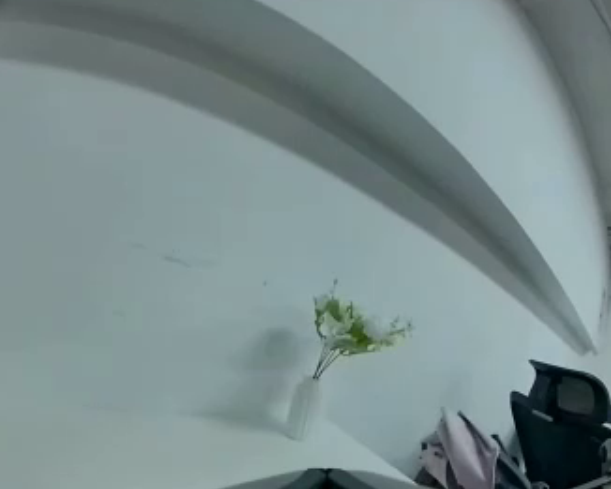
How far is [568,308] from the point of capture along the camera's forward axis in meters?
1.403

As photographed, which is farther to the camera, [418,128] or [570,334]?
[570,334]

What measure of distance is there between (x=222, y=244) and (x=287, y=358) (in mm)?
270

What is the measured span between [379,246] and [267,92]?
0.433m

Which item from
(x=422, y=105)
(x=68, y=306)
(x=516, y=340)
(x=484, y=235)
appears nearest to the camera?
(x=68, y=306)

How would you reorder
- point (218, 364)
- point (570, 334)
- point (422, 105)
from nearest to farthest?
point (218, 364) → point (422, 105) → point (570, 334)

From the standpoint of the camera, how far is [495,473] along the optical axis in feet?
0.520

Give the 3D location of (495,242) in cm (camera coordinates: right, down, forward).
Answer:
(75.4, -4.5, 102.2)

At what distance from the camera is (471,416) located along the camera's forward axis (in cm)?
92.9

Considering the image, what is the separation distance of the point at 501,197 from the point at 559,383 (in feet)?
1.931

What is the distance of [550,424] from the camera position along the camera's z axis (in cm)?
56.2

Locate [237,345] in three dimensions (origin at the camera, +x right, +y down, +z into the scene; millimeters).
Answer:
(-135, 190, 515)

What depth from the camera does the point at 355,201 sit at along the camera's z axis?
2.243ft

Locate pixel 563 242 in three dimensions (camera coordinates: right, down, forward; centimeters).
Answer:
(131.0, -9.8, 117.3)

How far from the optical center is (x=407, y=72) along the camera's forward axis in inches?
23.17

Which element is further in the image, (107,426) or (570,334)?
(570,334)

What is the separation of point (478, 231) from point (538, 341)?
1082mm

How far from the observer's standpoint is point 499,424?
1090 millimetres

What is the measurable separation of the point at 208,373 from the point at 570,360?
3239mm

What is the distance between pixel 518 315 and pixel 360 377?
1.044 meters

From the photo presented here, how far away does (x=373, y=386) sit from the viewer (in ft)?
2.201

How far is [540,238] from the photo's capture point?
95.2cm

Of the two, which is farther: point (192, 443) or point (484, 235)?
point (484, 235)
